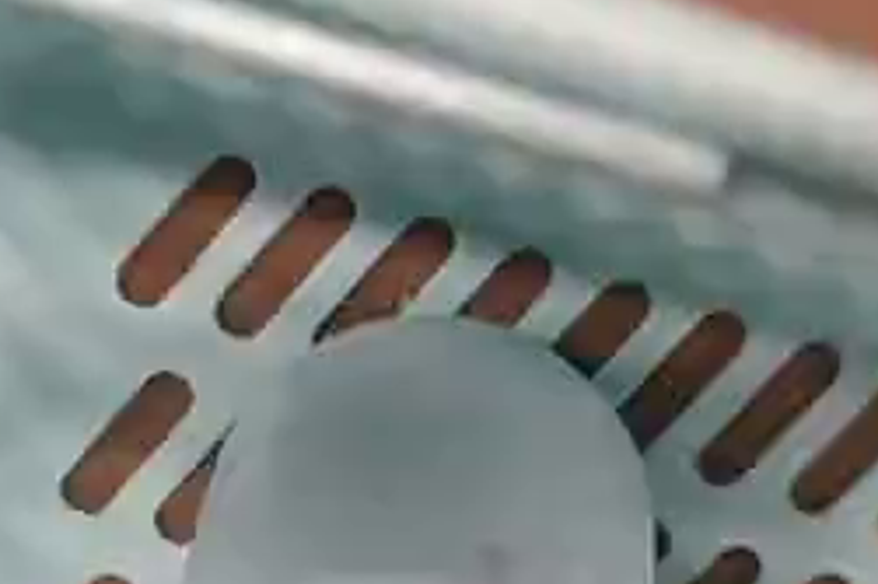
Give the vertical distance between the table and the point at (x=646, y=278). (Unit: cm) 0.0cm
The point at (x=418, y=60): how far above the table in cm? 15.1cm
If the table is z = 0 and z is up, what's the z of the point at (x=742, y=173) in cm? 14.9cm
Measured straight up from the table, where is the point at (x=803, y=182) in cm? 15.0cm
